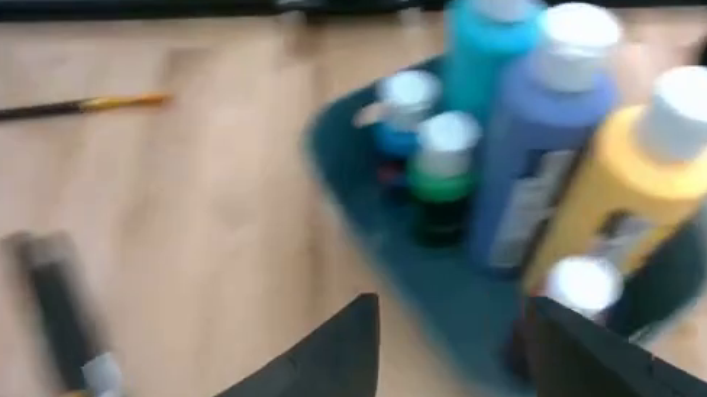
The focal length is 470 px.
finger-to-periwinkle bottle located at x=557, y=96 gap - 12.7 cm
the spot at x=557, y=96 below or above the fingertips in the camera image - above
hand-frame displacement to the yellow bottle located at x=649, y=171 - right by 7.8 cm, up by 2.5 cm, forward by 8.2 cm
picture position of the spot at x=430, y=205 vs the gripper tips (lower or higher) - higher
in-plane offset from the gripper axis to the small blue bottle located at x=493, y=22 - right by 2.5 cm, up by 8.2 cm
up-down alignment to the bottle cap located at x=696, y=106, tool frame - up by 4.9 cm
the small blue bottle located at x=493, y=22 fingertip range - 16.6 cm
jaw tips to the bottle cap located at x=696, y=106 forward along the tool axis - 7.0 cm
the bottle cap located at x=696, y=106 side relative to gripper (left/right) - right
